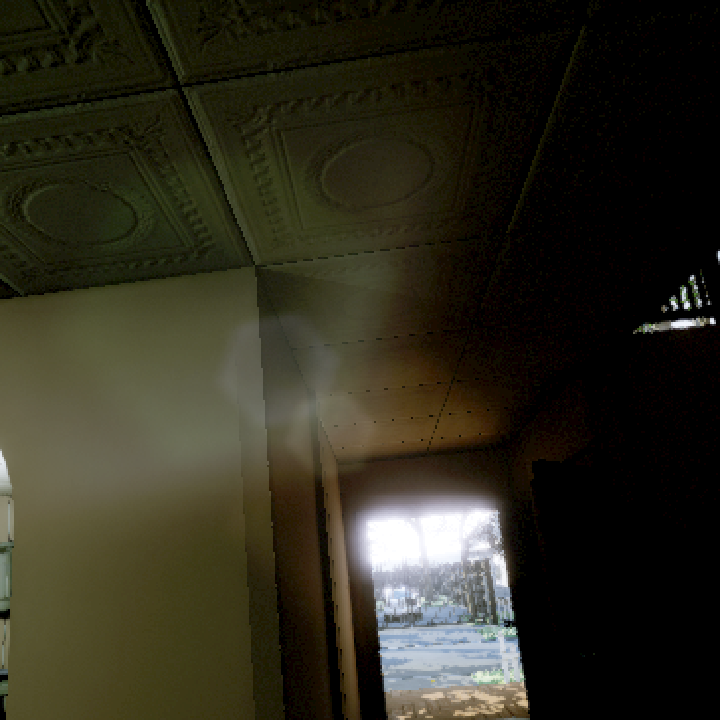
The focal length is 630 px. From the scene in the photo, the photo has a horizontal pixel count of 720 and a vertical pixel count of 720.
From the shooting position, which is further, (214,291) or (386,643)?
(386,643)

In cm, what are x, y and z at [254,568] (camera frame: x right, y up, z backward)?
(-39, -76, -221)

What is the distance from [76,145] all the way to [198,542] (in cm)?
138

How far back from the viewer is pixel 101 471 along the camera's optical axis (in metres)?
2.34

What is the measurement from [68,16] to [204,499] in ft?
5.10

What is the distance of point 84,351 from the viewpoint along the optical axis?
8.21ft

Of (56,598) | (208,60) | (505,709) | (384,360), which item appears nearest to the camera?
(208,60)

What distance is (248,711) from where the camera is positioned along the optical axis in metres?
2.05

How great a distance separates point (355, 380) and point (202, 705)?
8.06ft

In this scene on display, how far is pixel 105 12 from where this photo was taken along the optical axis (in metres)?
1.42

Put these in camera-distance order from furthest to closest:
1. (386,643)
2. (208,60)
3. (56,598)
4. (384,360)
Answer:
(386,643)
(384,360)
(56,598)
(208,60)

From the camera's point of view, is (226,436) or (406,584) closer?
(226,436)

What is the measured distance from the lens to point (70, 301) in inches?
101

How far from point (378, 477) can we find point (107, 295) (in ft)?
16.5

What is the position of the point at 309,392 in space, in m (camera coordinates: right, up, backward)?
(-0.36, -0.24, -4.34)

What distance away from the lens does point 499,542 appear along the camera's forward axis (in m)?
28.4

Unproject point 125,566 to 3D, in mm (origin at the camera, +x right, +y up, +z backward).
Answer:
(-870, -769, -2220)

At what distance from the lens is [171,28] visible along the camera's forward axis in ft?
4.88

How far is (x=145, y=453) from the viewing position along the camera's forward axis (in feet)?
7.73

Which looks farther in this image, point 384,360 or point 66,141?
point 384,360

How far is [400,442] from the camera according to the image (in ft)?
20.9

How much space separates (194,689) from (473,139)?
2027mm

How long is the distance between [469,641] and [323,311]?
21.7 meters
